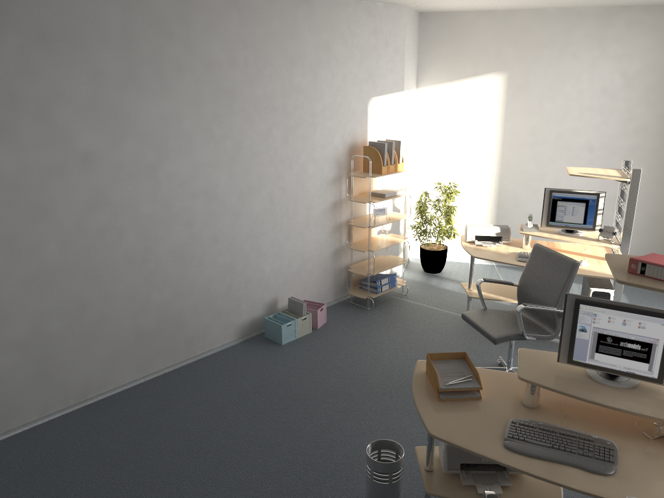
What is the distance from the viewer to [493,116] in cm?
677

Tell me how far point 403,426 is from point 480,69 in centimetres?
444

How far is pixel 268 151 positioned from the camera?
199 inches

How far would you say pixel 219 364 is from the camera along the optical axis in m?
4.85

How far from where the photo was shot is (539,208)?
692 cm

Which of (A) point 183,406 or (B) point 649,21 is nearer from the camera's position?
(A) point 183,406

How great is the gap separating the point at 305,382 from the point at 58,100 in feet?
8.79

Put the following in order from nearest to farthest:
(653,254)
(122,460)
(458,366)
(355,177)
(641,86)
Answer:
(653,254) < (458,366) < (122,460) < (355,177) < (641,86)

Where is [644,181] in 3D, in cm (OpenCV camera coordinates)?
(353, -76, 649)

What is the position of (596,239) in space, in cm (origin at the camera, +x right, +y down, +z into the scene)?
(239, -8, 519)

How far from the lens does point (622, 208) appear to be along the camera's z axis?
5.22m

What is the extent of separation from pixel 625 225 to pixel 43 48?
4648 millimetres

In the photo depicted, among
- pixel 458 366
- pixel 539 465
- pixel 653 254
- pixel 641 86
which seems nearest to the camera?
pixel 539 465

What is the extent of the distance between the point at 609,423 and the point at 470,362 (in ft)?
2.37

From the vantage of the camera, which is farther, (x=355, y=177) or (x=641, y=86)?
(x=641, y=86)

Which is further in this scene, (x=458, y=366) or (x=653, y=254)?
(x=458, y=366)

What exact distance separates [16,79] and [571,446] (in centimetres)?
368

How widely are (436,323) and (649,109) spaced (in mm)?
3397

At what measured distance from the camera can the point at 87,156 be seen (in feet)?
12.9

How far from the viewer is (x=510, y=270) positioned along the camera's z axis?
7046 millimetres

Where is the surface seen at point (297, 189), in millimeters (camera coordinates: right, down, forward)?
(-319, -556, 5392)

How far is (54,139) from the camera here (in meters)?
3.74

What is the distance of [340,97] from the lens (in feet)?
18.2
